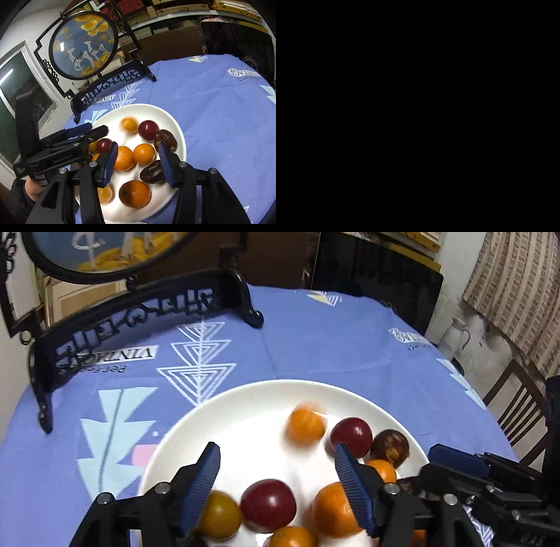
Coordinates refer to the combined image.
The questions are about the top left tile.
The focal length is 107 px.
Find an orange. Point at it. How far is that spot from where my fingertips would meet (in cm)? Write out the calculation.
Where the fingertips would meet: at (139, 146), depth ≈ 12.9 cm
Orange: at (144, 154), depth ≈ 15.4 cm
Forward = object depth - fingertip depth = 15.4 - 12.9 = 2.5 cm
Right of the fingertips ≈ 0.7 cm
Down from the fingertips ≈ 1.9 cm
Distance = √(forward² + right² + down²) = √(2.5² + 0.7² + 1.9²) = 3.2 cm
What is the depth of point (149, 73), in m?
0.393
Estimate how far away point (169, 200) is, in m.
0.097
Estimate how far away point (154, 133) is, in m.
0.183
